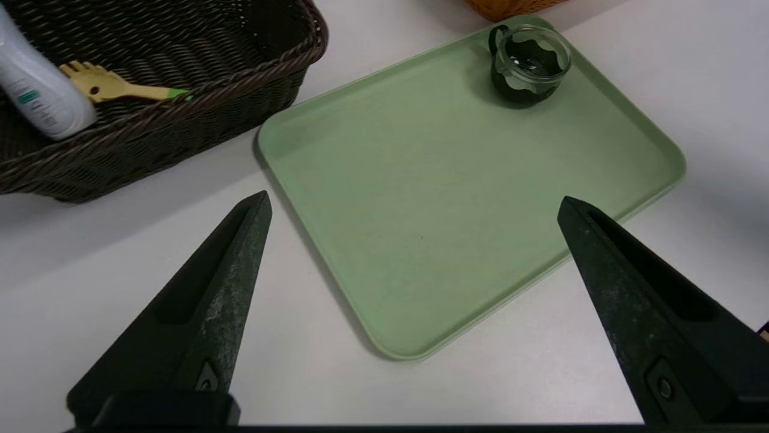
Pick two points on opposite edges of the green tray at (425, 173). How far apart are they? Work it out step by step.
Physical size ≈ 27.2 cm
Edge pixels: (400, 63), (545, 274)
Size in pixels = sqrt((545 - 400)^2 + (274 - 63)^2) = 256 px
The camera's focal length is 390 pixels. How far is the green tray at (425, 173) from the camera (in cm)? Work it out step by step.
Depth = focal length * physical size / size in pixels = 390 * 27.2 / 256 = 41.4 cm
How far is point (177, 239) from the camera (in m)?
0.341
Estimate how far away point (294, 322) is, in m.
0.318
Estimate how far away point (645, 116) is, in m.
0.427
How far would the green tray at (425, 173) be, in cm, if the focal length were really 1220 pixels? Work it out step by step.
Depth = focal length * physical size / size in pixels = 1220 * 27.2 / 256 = 129.6 cm
